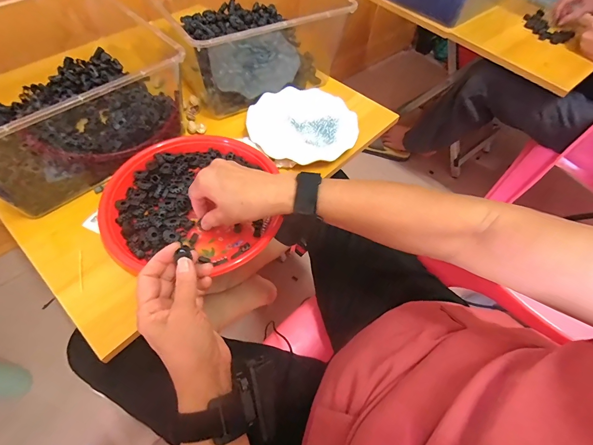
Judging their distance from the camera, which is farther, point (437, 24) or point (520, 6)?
point (520, 6)

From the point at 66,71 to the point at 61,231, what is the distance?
31.8cm

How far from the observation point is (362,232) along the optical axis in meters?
0.36

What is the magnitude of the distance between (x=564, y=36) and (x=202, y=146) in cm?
95.5

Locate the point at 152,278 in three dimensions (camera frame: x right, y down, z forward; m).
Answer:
(-0.139, 0.054, 0.312)

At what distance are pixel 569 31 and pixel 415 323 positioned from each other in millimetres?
959

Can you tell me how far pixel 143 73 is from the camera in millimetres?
401

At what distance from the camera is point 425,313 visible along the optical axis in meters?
0.42

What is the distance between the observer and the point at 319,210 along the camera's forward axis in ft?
1.15

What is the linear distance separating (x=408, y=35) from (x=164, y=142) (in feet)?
5.75

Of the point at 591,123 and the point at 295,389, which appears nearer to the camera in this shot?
the point at 295,389

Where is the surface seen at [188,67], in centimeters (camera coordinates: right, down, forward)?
(-20.3, -28.9, 60.6)

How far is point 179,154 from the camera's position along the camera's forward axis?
1.659ft

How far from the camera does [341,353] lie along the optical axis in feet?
1.34

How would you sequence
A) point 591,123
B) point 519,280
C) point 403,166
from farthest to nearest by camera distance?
1. point 403,166
2. point 591,123
3. point 519,280

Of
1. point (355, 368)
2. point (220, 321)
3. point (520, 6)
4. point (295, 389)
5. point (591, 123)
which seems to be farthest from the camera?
point (520, 6)

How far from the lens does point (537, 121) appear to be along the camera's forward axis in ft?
2.77

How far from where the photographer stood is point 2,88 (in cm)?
60.9

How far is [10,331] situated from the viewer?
3.426 ft

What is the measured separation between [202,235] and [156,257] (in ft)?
0.39

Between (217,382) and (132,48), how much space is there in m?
0.65

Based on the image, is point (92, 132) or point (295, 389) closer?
point (295, 389)

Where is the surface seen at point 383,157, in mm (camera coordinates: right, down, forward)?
(339, -254, 1278)
